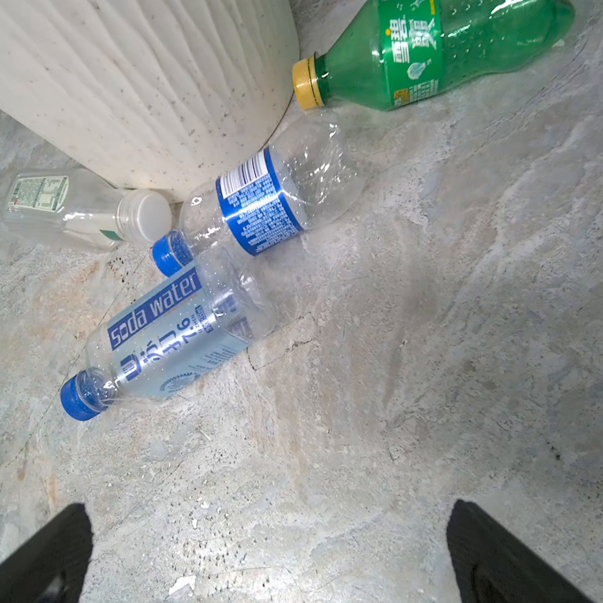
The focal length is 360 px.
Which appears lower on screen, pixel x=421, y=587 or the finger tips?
In the picture, pixel x=421, y=587 appears lower than the finger tips.
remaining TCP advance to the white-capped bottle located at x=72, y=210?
Around 23.5 cm to go.
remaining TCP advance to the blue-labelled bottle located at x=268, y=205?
Around 16.9 cm to go.
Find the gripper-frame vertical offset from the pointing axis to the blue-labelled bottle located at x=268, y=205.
Move the gripper 4.4 cm up.
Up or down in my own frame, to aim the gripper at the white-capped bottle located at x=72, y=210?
It's up in the gripper's frame.
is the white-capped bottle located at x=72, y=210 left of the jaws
Yep
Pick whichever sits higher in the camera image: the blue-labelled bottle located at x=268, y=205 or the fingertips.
The blue-labelled bottle located at x=268, y=205 is higher in the camera image.
